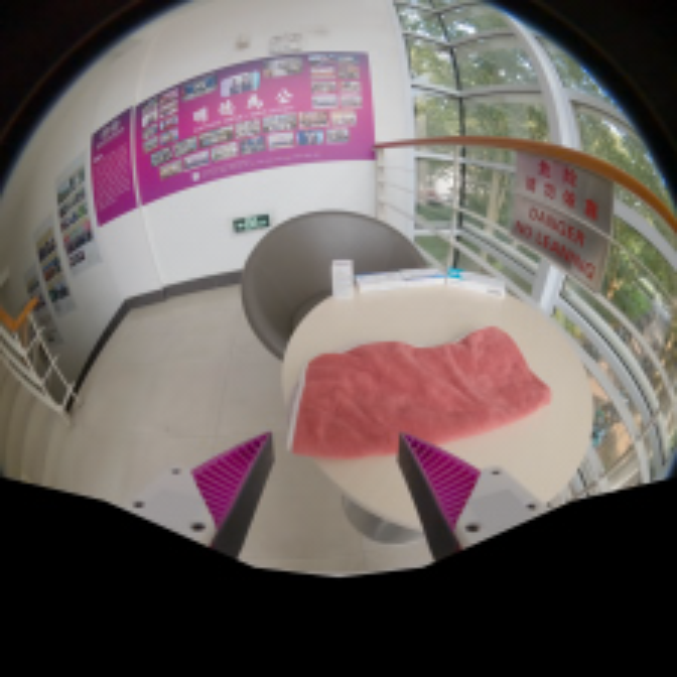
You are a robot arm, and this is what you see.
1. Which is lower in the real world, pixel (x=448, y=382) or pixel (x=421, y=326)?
Pixel (x=421, y=326)
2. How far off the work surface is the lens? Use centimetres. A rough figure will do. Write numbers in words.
Twenty-nine centimetres
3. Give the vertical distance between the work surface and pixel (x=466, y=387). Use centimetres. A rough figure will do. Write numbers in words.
Two centimetres
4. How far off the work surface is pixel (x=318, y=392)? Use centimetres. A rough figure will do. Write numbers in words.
Two centimetres
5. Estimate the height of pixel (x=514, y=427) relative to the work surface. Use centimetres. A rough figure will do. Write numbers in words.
Zero centimetres
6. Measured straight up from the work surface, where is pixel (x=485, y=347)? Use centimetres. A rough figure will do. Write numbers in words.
Three centimetres
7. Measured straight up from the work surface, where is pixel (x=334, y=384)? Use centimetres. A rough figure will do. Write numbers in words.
Two centimetres
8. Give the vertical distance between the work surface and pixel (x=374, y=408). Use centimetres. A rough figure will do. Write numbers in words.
Two centimetres
